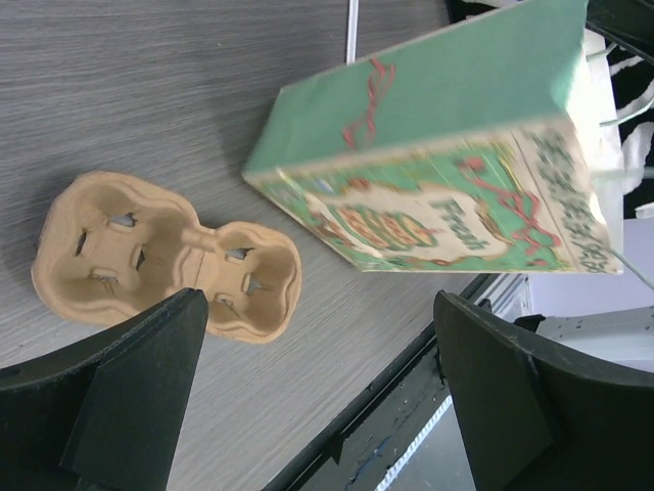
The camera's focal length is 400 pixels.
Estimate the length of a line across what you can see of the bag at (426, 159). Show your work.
Real span: about 20.9 cm
Edge pixels: (415, 39), (437, 272)
Span in pixels = sqrt((437 - 415)^2 + (272 - 39)^2) = 234 px
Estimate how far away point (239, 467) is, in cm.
40.4
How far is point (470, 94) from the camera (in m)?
0.240
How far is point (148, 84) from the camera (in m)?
0.326
